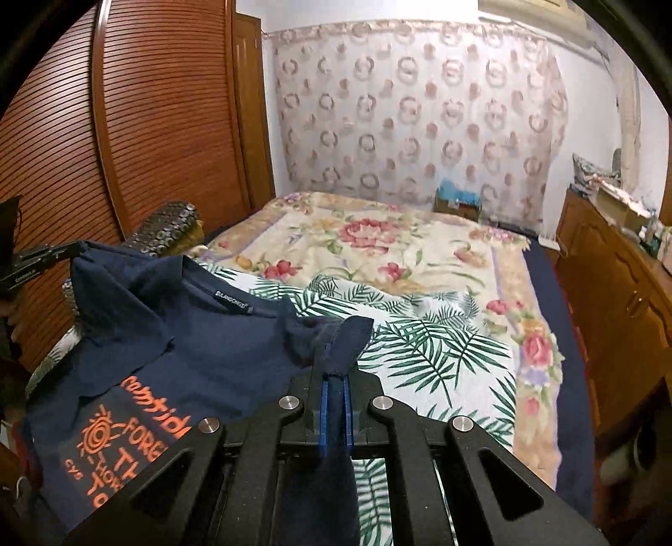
[request] Let me know the depth of the bed @ x=424, y=261. Use mm.
[reply] 821 millimetres
[request] Find the depth of the palm-leaf sheet @ x=429, y=336. Use mm.
[reply] 275 millimetres
[request] Tell me the distance from the viewpoint to the spot at x=443, y=217. Use mm.
[reply] 1131 millimetres
[request] Is the spot at x=397, y=114 farther from the camera than the spot at x=307, y=143? Reply YES or NO.
[reply] NO
[request] The spot at x=422, y=365 is how far from the camera (mm)?
[reply] 246 millimetres
[request] Kindly provide the distance between the palm-leaf sheet @ x=429, y=336 and the spot at x=388, y=286. Use mm.
[reply] 441 millimetres
